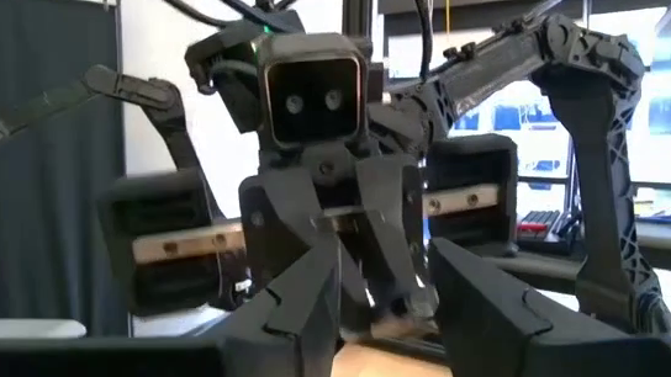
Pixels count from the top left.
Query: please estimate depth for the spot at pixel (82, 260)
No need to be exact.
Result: Roughly 197 centimetres from the viewpoint.
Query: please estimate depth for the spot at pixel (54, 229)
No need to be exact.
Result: Roughly 186 centimetres from the viewpoint.
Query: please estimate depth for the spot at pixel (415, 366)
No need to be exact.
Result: Roughly 55 centimetres from the viewpoint.
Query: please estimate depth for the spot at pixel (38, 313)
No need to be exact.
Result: Roughly 185 centimetres from the viewpoint.
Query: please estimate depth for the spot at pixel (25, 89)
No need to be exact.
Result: Roughly 169 centimetres from the viewpoint.
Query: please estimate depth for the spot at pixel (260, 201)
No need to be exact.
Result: Roughly 15 centimetres from the viewpoint.
